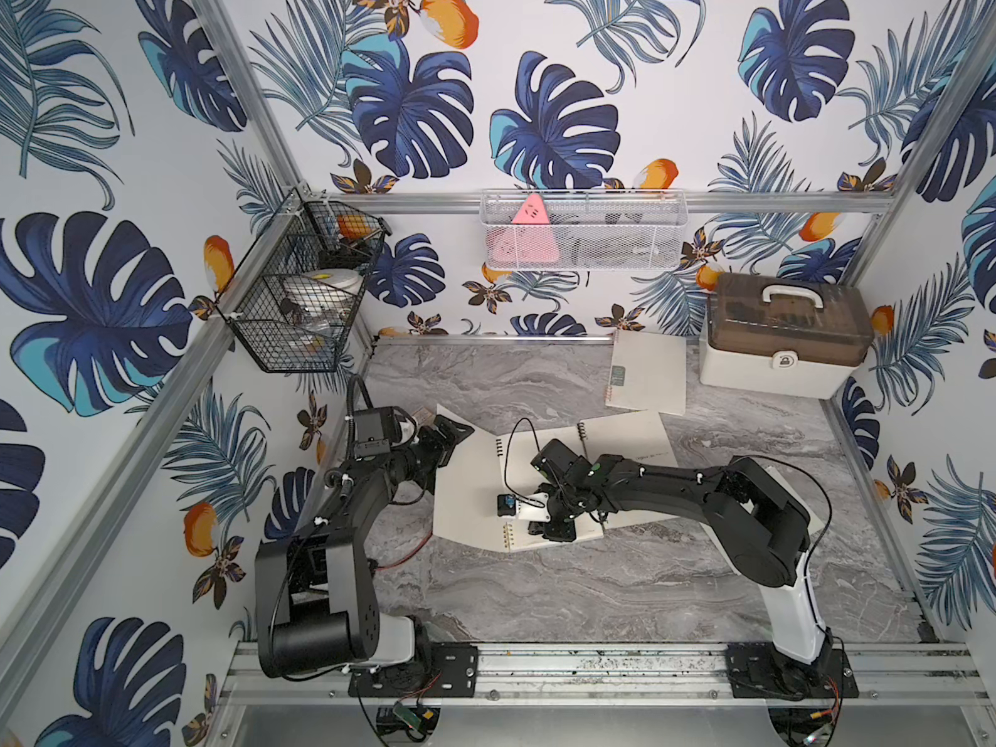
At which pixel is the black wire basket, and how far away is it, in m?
(295, 301), 0.830 m
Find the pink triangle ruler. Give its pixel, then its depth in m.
(530, 239), 0.887 m
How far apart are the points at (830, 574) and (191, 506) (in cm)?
106.3
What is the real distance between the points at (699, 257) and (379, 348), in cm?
84.1
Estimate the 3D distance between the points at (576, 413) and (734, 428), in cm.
36.2
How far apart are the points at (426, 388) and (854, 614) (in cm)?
98.9
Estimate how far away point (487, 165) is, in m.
0.906
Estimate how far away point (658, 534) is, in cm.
91.2
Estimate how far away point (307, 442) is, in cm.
100.8
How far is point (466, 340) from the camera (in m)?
1.292
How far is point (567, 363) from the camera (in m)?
1.190
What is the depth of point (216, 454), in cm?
74.1
